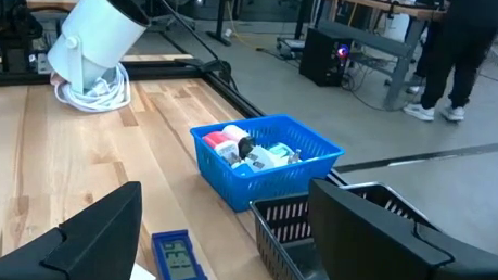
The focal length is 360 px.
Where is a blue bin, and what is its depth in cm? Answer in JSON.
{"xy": [279, 181], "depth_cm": 38.0}
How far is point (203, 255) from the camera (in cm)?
33.0
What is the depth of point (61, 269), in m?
0.059
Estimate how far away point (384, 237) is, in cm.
6.9
